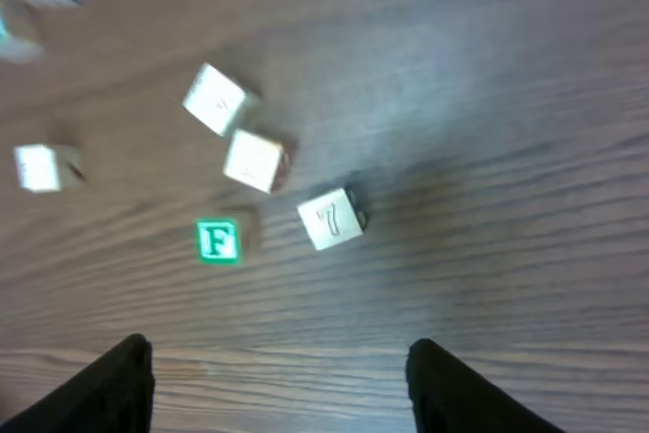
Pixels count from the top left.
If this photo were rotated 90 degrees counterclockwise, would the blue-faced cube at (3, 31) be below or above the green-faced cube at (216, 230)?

below

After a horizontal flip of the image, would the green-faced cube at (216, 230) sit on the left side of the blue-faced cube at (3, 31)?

yes

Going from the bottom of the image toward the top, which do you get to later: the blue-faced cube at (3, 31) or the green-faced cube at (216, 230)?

the blue-faced cube

